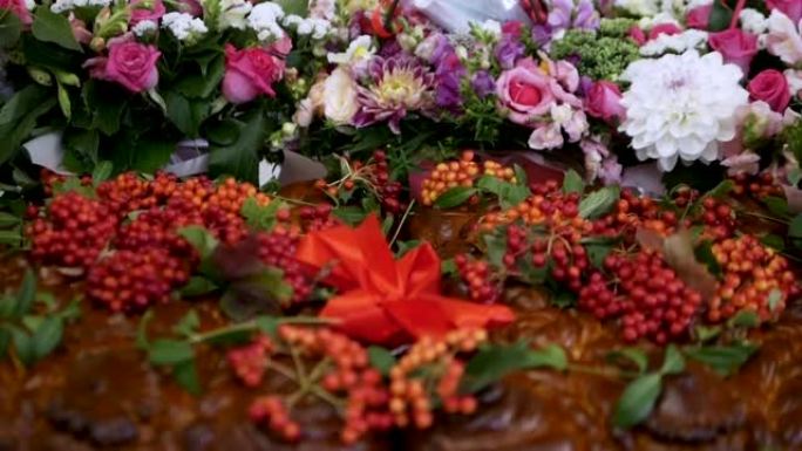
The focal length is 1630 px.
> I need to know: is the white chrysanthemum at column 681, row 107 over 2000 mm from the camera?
No.
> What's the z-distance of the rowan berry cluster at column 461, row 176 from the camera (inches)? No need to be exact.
51 in.
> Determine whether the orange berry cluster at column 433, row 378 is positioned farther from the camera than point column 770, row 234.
No.
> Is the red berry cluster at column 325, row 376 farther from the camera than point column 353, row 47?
No.
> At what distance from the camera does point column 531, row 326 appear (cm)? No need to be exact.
111 cm.
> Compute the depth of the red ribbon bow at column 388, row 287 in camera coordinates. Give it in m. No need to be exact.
1.13 m.
